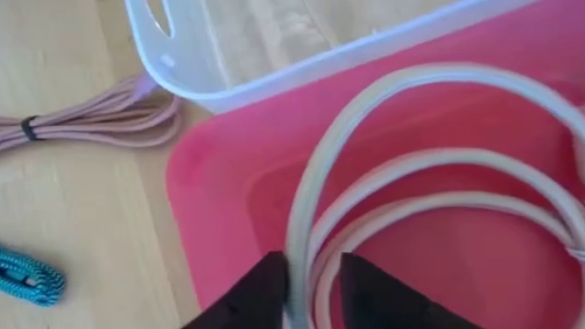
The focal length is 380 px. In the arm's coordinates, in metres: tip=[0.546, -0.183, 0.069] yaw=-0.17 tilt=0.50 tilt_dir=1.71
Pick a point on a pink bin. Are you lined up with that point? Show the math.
Pink bin: pixel (488, 265)
Where the gripper would land: (316, 268)
Error right in the picture ≈ 0.071 m
Error up in the picture ≈ -0.002 m
Picture right, in the arm's axes = (cos(yaw), sin(yaw)) = (cos(-0.17), sin(-0.17)) = (0.986, -0.169)
Picture up, in the arm's axes = (-sin(yaw), cos(yaw)) = (0.169, 0.986)
Move = error right * picture right + error up * picture up = 0.071 * (0.986, -0.169) + (-0.002) * (0.169, 0.986) = (0.070, -0.014) m
Target = tip + move = (0.546, -0.183) + (0.070, -0.014) = (0.616, -0.197) m
Distance to move = sqrt(0.070^2 + (-0.014)^2) = 0.071 m
Lined up (within 0.02 m)? 0.071 >= 0.02, so no
